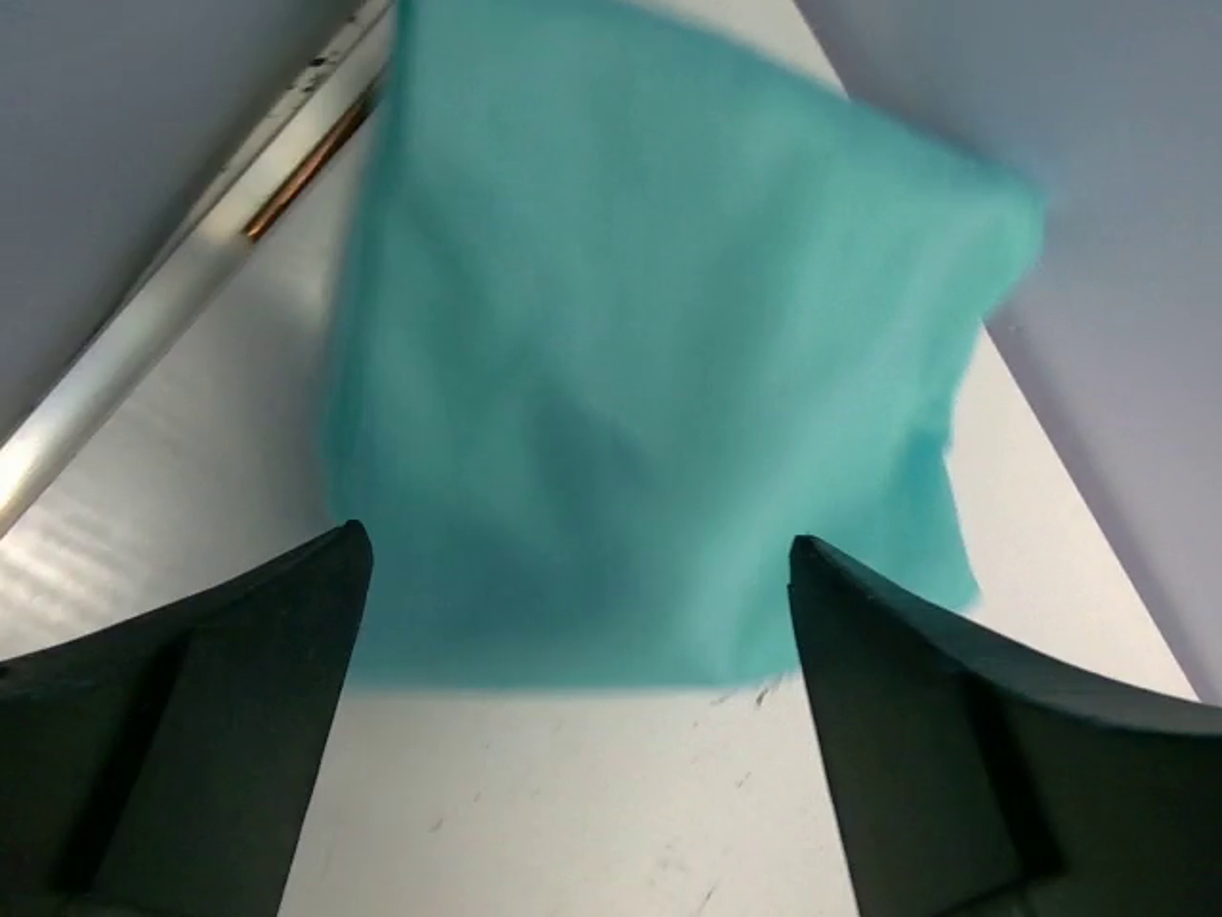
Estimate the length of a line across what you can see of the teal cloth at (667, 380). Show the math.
Real span ≈ 21.8 cm
Opposite edges: (610, 684), (731, 44)
Apparent span = √((731 - 610)² + (684 - 44)²) = 651 px
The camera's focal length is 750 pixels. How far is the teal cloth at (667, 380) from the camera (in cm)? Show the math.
Distance = focal length × real span / apparent span = 750 × 21.8 / 651 = 25.1 cm
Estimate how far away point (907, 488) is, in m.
0.316
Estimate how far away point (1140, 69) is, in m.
0.193
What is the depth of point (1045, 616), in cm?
38.8
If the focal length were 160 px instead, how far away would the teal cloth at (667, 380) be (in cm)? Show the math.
Distance = focal length × real span / apparent span = 160 × 21.8 / 651 = 5.4 cm
